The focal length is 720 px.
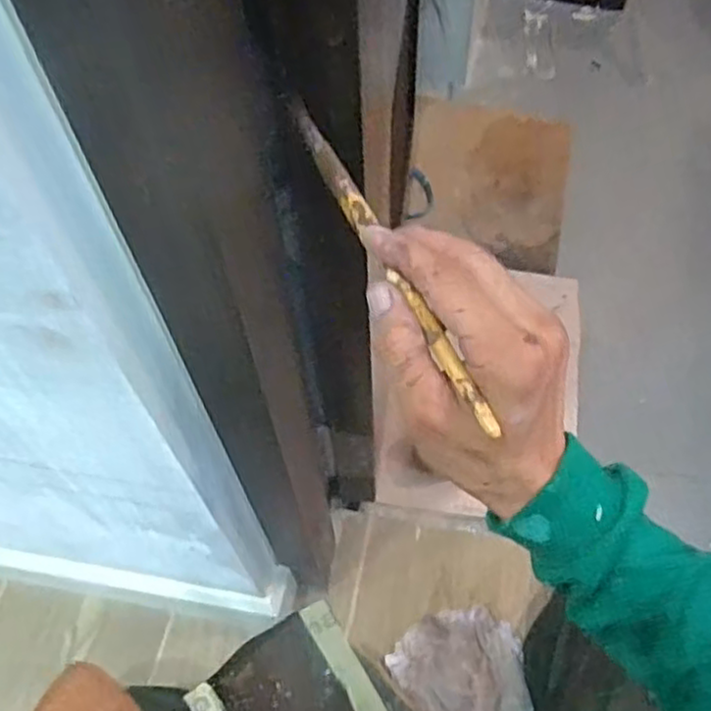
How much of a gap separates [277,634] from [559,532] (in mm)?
182

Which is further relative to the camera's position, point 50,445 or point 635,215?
point 635,215

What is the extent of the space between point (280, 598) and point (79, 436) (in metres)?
0.38

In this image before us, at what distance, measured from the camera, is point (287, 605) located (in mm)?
779

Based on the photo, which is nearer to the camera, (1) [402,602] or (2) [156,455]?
(2) [156,455]

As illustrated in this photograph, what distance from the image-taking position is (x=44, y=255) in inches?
11.77

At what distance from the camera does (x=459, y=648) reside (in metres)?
0.76

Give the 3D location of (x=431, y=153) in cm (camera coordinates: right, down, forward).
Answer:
(13.4, -33.2, 122.1)

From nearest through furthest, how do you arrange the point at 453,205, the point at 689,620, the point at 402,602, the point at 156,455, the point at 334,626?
the point at 689,620
the point at 334,626
the point at 156,455
the point at 402,602
the point at 453,205

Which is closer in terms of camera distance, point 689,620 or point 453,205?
point 689,620

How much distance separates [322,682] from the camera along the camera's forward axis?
1.323ft

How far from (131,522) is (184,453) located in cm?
16.8

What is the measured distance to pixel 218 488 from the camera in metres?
0.55

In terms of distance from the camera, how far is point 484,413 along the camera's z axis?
286mm

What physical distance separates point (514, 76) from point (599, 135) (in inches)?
8.14

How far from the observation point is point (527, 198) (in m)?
1.16

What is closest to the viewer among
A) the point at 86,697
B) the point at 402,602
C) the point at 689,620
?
the point at 689,620

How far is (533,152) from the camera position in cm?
119.6

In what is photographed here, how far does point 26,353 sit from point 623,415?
807 mm

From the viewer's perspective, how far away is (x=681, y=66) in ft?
4.40

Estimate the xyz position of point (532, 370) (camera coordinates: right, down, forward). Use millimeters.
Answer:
(72, 7, 282)

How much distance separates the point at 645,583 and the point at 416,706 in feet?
1.70

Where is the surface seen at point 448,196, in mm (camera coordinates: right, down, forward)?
(155, -252, 1171)
